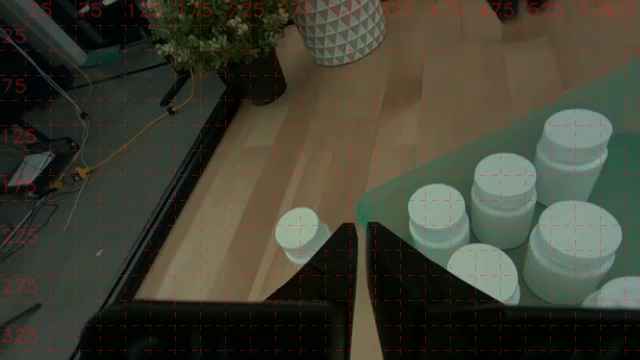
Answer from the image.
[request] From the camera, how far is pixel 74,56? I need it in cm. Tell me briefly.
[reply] 361cm, roughly.
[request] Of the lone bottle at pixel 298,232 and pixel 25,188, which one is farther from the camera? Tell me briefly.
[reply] Pixel 25,188 is deeper.
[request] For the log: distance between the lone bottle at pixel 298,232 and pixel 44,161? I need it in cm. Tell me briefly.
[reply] Around 307cm.
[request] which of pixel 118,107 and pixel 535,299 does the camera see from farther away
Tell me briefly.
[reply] Pixel 118,107 is further away.
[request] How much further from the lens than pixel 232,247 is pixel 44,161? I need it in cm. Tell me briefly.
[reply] Roughly 212cm.
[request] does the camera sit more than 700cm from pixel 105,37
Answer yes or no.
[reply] No
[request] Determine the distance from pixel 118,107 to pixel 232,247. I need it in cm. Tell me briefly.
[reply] Just about 327cm.
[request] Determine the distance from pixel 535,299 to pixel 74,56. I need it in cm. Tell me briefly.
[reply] Approximately 474cm.
